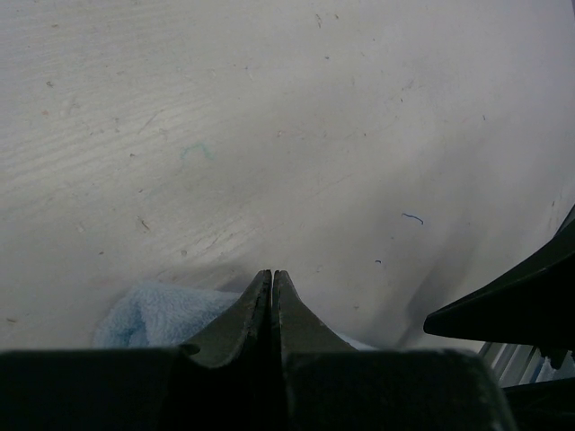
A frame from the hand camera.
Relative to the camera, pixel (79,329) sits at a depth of 12.1 centimetres.
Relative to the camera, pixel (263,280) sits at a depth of 12.9 centimetres.
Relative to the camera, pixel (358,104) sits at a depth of 20.7 centimetres.
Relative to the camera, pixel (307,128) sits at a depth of 18.4 centimetres.
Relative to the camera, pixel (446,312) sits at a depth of 19.8 centimetres.
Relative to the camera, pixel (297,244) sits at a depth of 17.7 centimetres.
